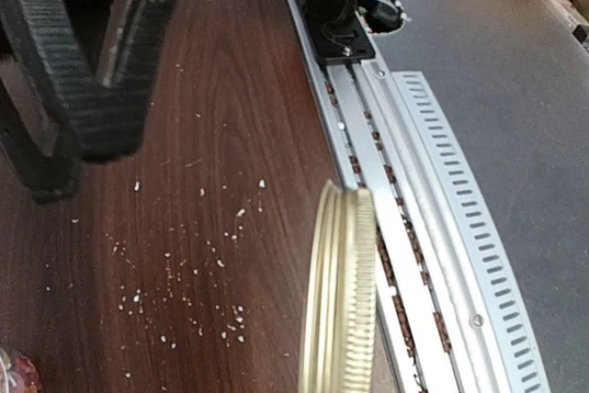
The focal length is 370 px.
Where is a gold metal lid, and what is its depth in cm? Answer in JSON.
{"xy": [341, 306], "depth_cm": 6.2}
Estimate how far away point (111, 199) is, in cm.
29.9
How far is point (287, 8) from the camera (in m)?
0.44
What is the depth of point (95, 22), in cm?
11.1
